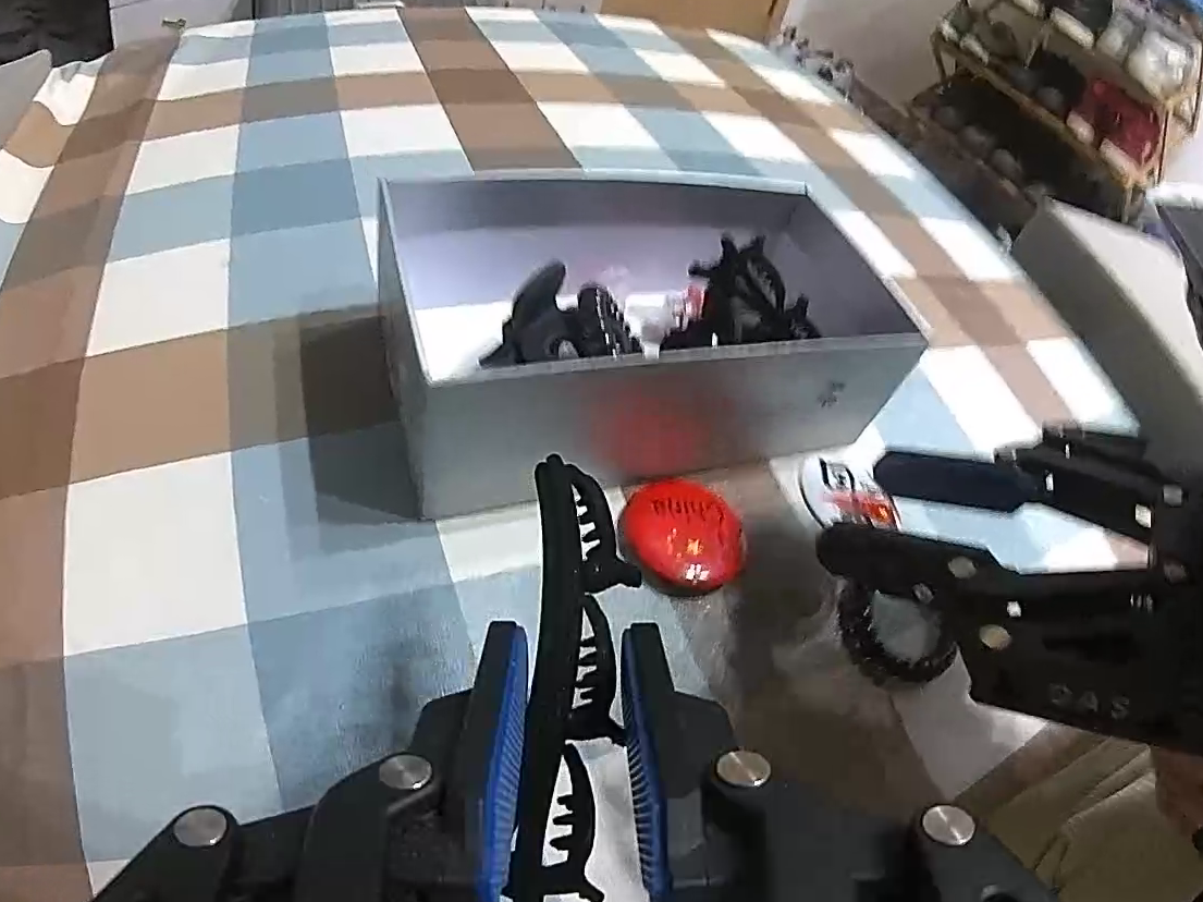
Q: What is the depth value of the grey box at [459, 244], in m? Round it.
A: 0.23 m or so.
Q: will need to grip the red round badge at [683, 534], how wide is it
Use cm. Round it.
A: 4 cm wide.
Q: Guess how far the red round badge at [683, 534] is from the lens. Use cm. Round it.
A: About 21 cm.
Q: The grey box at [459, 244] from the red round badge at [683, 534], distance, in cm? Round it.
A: Roughly 13 cm in a straight line.
